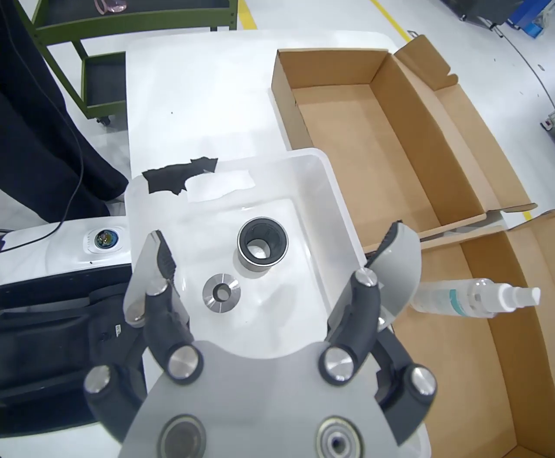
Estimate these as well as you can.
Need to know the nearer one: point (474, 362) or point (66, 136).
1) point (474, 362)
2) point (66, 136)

1) point (474, 362)

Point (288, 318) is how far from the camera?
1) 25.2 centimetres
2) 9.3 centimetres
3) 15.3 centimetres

1) 25.2 centimetres

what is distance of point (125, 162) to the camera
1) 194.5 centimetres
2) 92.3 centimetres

2) 92.3 centimetres

